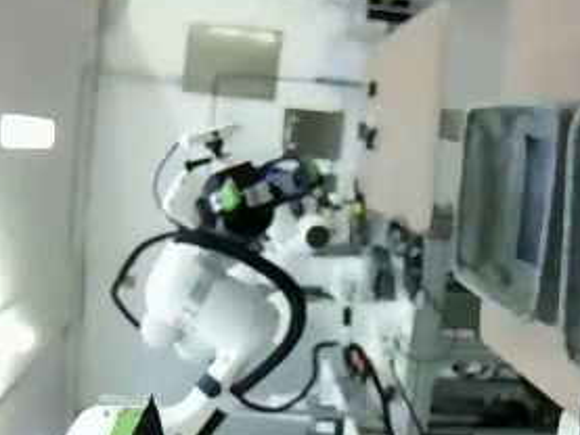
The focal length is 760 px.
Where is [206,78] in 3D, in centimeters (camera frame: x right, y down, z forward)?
(-67.0, -110.1, 603.8)

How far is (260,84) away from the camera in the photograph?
6.091 metres

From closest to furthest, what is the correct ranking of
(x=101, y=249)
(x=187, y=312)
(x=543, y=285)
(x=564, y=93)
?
(x=543, y=285)
(x=564, y=93)
(x=187, y=312)
(x=101, y=249)

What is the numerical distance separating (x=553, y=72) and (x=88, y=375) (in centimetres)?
533.1

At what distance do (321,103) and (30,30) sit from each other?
2.560m

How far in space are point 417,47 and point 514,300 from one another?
1.419 m

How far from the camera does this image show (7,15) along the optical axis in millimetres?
3897

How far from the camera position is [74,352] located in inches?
223.21

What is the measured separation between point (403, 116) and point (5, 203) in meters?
2.685

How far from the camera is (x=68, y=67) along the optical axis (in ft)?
17.100

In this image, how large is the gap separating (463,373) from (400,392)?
1.399 feet

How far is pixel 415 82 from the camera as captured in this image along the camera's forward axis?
2.120 m

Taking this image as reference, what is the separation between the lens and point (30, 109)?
443.3 cm

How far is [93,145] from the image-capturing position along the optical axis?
19.339 ft

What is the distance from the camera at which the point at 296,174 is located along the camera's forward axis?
90.9cm

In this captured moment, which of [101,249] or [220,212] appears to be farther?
[101,249]

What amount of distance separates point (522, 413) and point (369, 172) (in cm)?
97.3

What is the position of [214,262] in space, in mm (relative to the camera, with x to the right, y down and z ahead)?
(-92, 54, 932)

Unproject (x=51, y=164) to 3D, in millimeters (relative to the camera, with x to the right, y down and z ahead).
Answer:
(-1588, -350, 4960)

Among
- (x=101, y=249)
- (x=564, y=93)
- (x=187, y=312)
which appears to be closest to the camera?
(x=564, y=93)

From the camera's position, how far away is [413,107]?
213.8 centimetres
